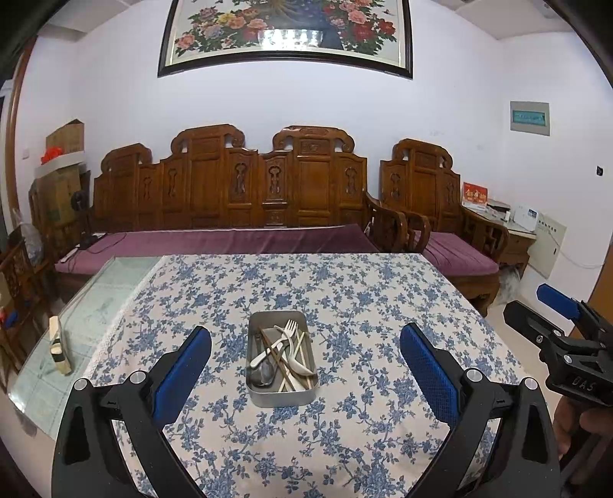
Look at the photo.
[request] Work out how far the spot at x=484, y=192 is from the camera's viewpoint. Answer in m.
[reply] Depth: 1.473 metres.
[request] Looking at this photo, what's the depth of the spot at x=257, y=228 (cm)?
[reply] Close to 143.9 centimetres.
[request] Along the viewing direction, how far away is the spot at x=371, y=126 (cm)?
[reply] The camera is 136.3 centimetres from the spot at x=371, y=126.
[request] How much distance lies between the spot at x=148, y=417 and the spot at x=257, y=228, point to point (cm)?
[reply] Estimated: 143.5 centimetres.
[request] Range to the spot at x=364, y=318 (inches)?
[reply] Approximately 22.7 inches.
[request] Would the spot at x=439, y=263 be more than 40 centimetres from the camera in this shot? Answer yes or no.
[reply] yes
